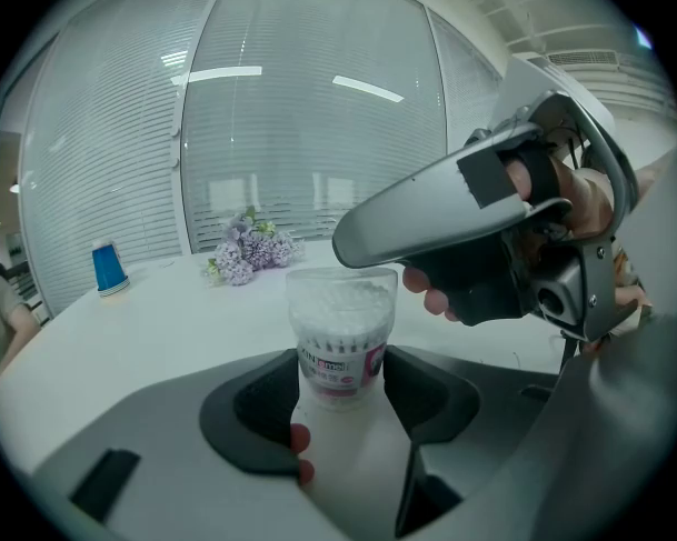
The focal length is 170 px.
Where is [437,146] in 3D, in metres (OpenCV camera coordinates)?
(0.455, -0.571, 0.601)

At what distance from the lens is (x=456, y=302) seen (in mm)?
85

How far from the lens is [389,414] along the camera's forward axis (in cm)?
8.5

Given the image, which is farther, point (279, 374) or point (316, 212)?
point (316, 212)

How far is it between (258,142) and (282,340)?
537mm

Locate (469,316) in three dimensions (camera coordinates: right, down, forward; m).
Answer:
(0.079, 0.027, 0.085)

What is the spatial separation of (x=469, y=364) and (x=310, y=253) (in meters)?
0.391

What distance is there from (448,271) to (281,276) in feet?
0.850

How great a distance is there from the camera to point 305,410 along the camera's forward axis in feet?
0.288

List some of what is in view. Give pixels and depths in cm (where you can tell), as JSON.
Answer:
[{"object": "cotton swab container", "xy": [337, 332], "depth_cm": 6.2}, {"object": "clear lid", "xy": [341, 282]}]

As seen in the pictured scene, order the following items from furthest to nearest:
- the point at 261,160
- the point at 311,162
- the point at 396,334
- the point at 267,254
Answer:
the point at 311,162, the point at 261,160, the point at 267,254, the point at 396,334

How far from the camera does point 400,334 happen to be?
0.512 feet

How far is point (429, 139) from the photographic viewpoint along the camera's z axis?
1.892ft

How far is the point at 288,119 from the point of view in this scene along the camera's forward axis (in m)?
0.394

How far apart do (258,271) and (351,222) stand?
28.2 centimetres

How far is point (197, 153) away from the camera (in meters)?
0.336

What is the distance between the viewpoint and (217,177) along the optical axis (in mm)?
386

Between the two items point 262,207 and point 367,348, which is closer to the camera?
point 367,348
